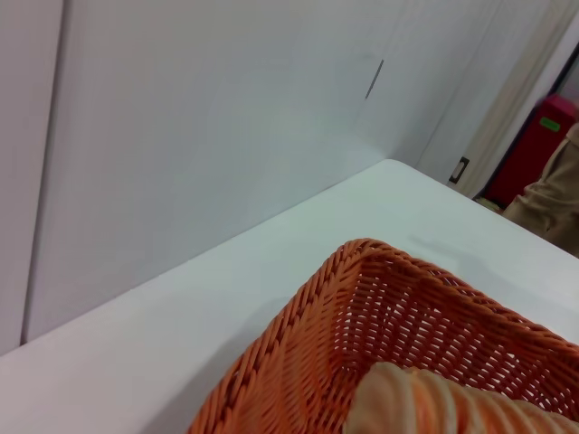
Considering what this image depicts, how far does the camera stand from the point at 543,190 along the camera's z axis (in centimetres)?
127.3

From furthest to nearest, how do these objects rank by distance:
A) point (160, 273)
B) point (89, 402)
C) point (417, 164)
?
point (417, 164), point (160, 273), point (89, 402)

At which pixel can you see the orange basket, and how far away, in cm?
[307,316], 30.7 cm

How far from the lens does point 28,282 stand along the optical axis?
29.8cm

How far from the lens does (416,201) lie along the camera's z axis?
0.689 m

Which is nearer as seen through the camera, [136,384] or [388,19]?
[136,384]

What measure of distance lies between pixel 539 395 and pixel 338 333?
0.136 m

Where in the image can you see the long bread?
(435, 403)

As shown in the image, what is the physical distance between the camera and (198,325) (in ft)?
1.270

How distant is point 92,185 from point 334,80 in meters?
0.260

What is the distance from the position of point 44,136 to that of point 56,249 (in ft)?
0.241

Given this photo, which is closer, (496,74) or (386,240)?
(386,240)

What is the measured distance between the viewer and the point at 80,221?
308mm

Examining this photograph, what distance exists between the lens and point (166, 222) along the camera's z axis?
0.381 metres

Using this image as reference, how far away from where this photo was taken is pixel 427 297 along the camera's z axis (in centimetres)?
37.3

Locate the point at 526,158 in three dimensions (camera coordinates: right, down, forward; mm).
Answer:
(843, -211, 1925)

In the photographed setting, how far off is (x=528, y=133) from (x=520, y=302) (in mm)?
1508

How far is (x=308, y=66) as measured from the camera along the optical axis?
43.2 centimetres

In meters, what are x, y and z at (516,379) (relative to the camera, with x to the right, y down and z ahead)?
(0.154, 0.106, 0.369)
